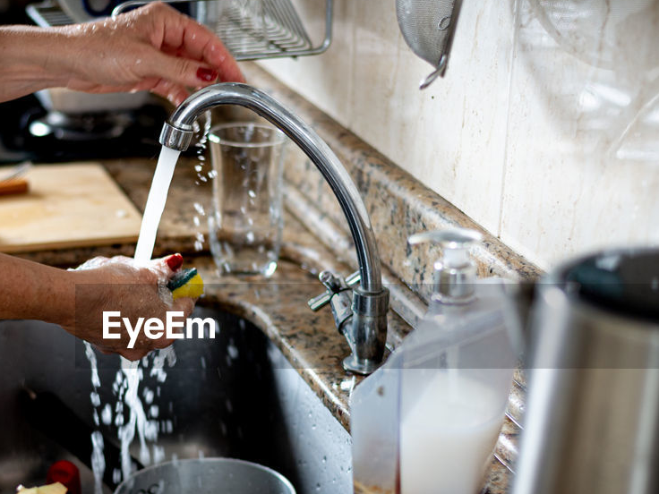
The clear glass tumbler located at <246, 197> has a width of 0.07m.
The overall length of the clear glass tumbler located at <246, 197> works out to 0.15m.
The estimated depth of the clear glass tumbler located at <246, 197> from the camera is 1.51m.
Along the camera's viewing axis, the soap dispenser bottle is 1.05m out.
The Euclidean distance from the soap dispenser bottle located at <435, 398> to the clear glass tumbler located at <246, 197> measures 0.51m.
